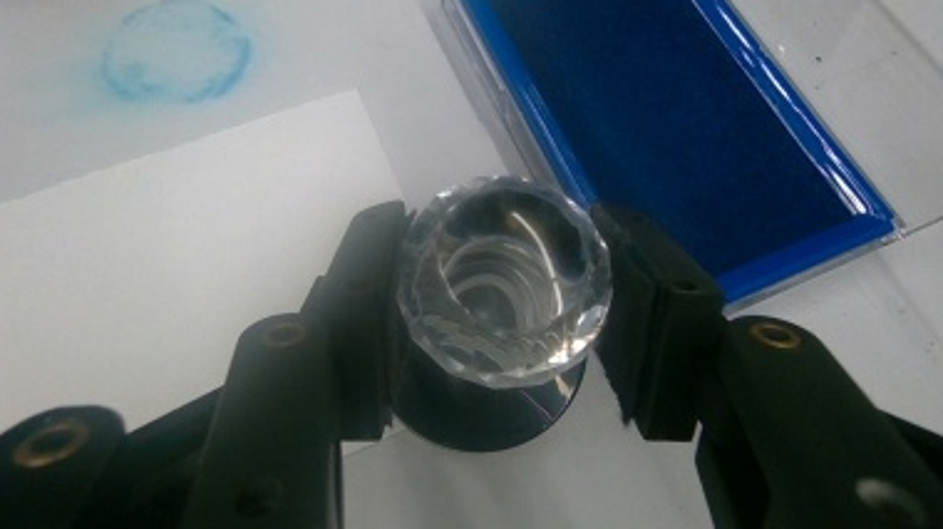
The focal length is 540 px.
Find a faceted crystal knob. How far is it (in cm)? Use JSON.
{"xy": [502, 259], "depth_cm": 8.8}
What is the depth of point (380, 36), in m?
0.19
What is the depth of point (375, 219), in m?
0.10
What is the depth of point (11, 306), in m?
0.15
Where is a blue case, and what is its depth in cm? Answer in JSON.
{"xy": [656, 113], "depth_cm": 16.4}
